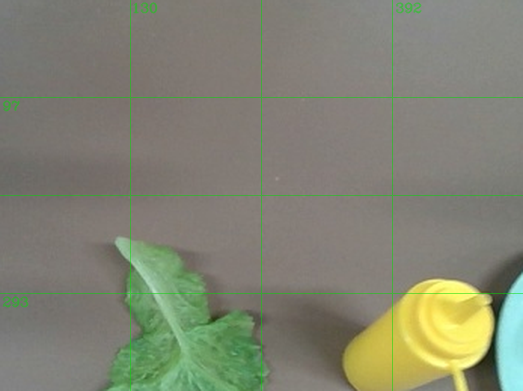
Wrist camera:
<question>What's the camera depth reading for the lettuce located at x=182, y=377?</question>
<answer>39.3cm</answer>
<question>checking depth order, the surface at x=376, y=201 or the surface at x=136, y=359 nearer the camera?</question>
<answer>The surface at x=136, y=359</answer>
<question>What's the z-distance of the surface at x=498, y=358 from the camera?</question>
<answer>41.3cm</answer>
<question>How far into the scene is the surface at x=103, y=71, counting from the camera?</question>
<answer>51.3cm</answer>
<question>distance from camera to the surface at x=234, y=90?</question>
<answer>51.7cm</answer>
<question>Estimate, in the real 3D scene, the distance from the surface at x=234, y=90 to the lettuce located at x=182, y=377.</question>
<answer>25.1cm</answer>
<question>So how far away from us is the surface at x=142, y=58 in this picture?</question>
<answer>52.3cm</answer>
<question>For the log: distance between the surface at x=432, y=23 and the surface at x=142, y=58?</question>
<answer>28.2cm</answer>
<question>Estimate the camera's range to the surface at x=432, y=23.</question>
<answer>57.2cm</answer>
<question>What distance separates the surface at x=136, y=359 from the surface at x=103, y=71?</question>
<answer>25.5cm</answer>
